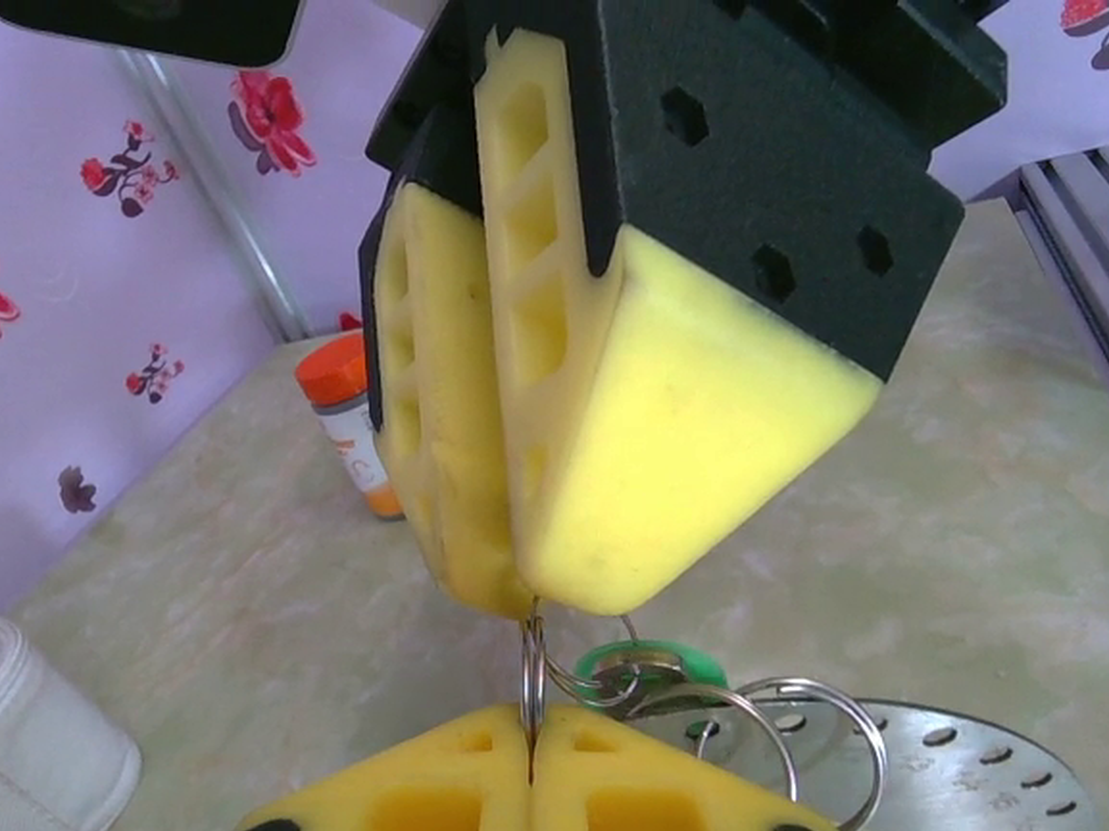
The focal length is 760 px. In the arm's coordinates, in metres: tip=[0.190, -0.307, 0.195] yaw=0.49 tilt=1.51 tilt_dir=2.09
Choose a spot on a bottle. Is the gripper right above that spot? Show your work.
Bottle: pixel (333, 376)
Where the gripper would land: below the picture
Offset right in the picture ≈ -0.148 m
Offset up in the picture ≈ 0.316 m
Picture right, in the arm's axes = (cos(yaw), sin(yaw)) = (cos(0.49), sin(0.49)) = (0.882, 0.471)
Picture up, in the arm's axes = (-sin(yaw), cos(yaw)) = (-0.471, 0.882)
Move = offset right × picture right + offset up × picture up = -0.148 × (0.882, 0.471) + 0.316 × (-0.471, 0.882) = (-0.279, 0.209) m
Target = tip + move = (0.190, -0.307) + (-0.279, 0.209) = (-0.089, -0.098) m
Distance to move = √((-0.279)² + 0.209²) = 0.349 m
Lined up (within 0.02 m)? 0.349 ≥ 0.02, so no
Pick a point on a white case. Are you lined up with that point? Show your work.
White case: pixel (20, 774)
Where the gripper would land: below the picture
Offset right in the picture ≈ -0.276 m
Offset up in the picture ≈ 0.124 m
Picture right, in the arm's axes = (cos(yaw), sin(yaw)) = (cos(0.49), sin(0.49)) = (0.882, 0.471)
Picture up, in the arm's axes = (-sin(yaw), cos(yaw)) = (-0.471, 0.882)
Move = offset right × picture right + offset up × picture up = -0.276 × (0.882, 0.471) + 0.124 × (-0.471, 0.882) = (-0.302, -0.021) m
Target = tip + move = (0.190, -0.307) + (-0.302, -0.021) = (-0.112, -0.328) m
Distance to move = √((-0.302)² + (-0.021)²) = 0.303 m
Lined up (within 0.02 m)? 0.303 ≥ 0.02, so no
